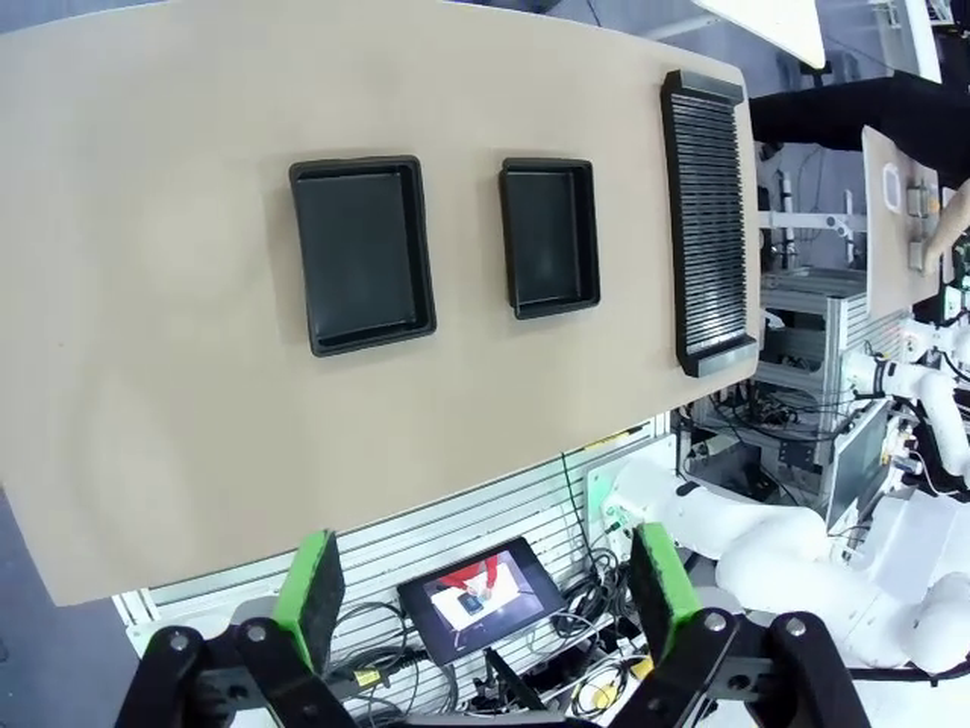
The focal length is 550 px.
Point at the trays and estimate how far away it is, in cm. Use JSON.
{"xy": [361, 255], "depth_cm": 55.6}
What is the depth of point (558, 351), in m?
0.720
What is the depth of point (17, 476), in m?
0.397
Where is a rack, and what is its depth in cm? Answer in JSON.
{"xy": [711, 220], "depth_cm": 81.7}
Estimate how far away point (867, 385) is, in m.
1.503
